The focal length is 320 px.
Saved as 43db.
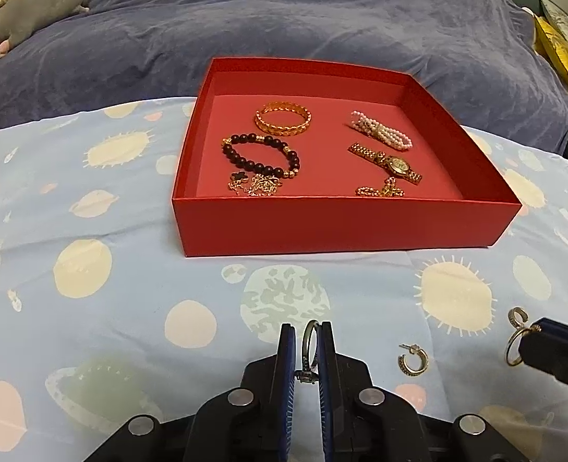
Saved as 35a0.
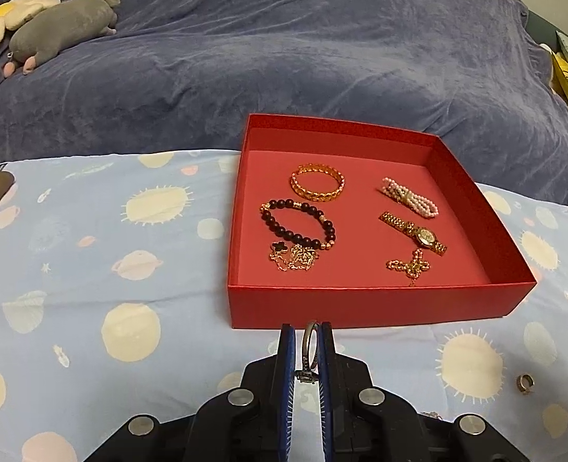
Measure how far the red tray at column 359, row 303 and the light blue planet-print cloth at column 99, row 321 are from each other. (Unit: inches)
7.2
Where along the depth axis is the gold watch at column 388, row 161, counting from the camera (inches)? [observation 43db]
10.9
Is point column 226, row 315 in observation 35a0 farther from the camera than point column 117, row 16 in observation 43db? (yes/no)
no
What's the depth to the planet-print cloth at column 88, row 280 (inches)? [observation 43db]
7.0
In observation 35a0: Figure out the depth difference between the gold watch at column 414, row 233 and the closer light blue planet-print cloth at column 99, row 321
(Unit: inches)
3.6
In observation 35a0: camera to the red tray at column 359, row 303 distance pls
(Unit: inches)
7.8
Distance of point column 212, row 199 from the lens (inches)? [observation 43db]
6.5
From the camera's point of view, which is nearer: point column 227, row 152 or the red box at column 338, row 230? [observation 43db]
red box at column 338, row 230
